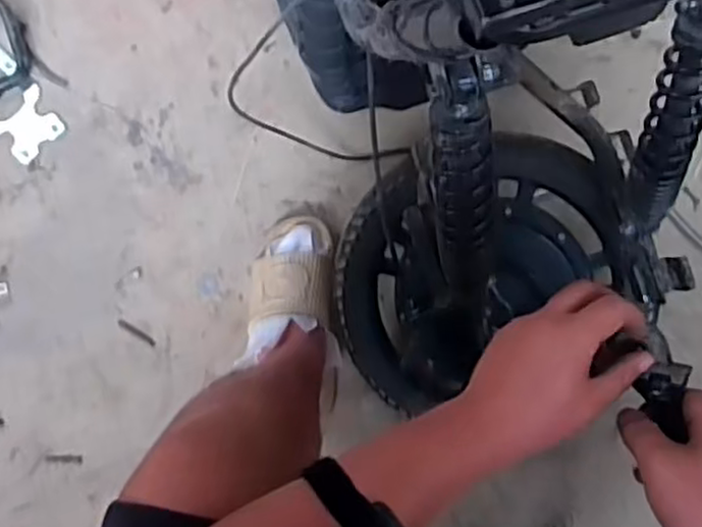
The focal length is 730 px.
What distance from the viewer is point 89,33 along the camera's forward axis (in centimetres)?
113.3

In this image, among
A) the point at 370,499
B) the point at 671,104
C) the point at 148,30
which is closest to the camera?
the point at 370,499

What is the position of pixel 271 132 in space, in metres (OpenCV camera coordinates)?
(-0.109, -0.186, 1.056)

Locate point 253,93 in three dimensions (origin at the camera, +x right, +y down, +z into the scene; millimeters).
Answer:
(-137, -244, 1074)

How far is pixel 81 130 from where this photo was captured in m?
1.106

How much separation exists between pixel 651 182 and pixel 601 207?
0.401ft

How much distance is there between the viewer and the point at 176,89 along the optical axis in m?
1.100

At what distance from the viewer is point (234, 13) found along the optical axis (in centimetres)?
110.2

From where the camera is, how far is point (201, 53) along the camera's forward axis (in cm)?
110.3

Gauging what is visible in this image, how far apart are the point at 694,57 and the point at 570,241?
1.038ft

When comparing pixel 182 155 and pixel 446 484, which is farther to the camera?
pixel 182 155

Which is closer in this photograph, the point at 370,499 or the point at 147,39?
the point at 370,499

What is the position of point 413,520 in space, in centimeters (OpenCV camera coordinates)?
(3.8, 15.5, 43.8)

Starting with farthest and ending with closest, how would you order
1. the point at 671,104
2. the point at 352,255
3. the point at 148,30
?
the point at 148,30
the point at 352,255
the point at 671,104

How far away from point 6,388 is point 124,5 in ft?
1.889

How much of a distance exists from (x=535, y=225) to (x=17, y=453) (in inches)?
29.42

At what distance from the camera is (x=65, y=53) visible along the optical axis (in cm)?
113.1

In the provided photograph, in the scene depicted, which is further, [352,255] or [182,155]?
[182,155]

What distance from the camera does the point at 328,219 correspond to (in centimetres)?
103.5

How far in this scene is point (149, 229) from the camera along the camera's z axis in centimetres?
106.0

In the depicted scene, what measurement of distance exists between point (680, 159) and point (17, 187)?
0.903 meters

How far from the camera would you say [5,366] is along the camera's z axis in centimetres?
105.9

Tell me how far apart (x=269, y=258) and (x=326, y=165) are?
0.159 meters
